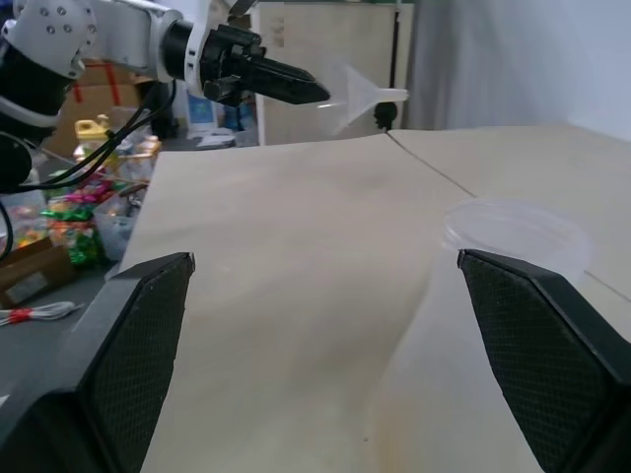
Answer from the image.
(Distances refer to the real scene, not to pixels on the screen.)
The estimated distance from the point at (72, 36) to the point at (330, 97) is 0.208 meters.
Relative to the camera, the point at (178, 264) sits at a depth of 0.092 meters.
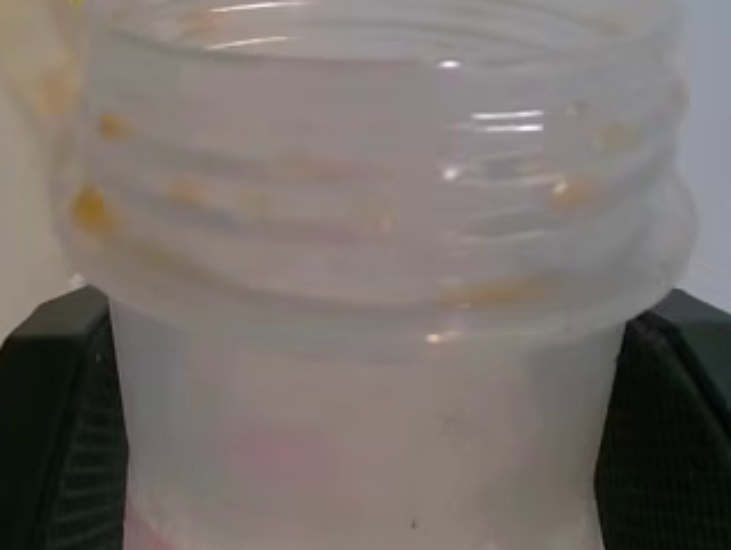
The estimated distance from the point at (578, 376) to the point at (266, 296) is 0.028 meters.
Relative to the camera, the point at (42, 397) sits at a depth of 0.067 meters.
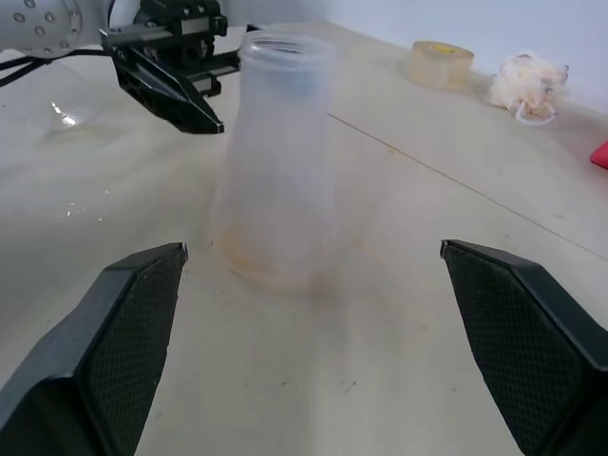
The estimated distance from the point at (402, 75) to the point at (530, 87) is 0.196 meters.
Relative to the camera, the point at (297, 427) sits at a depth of 0.175 meters.
